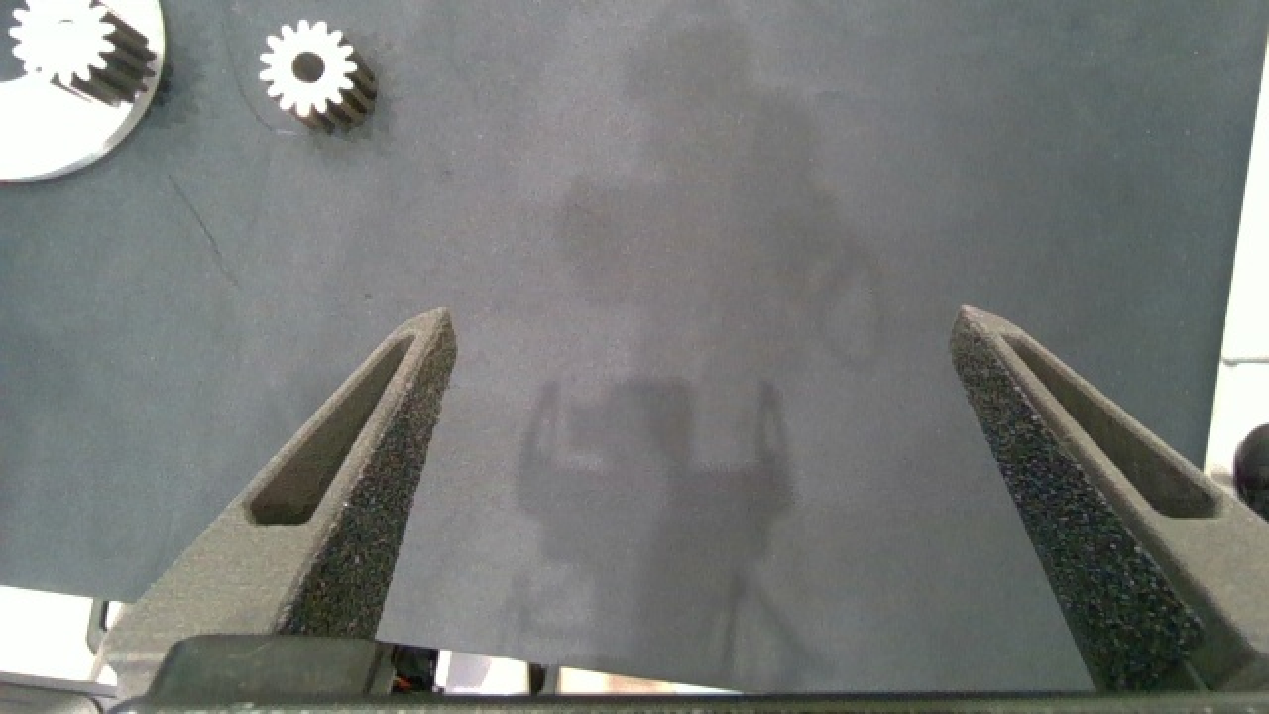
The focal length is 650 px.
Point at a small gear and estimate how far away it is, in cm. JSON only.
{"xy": [320, 78], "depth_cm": 29.6}
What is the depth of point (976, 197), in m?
0.320
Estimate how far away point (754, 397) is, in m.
0.314
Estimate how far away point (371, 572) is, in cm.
8.8
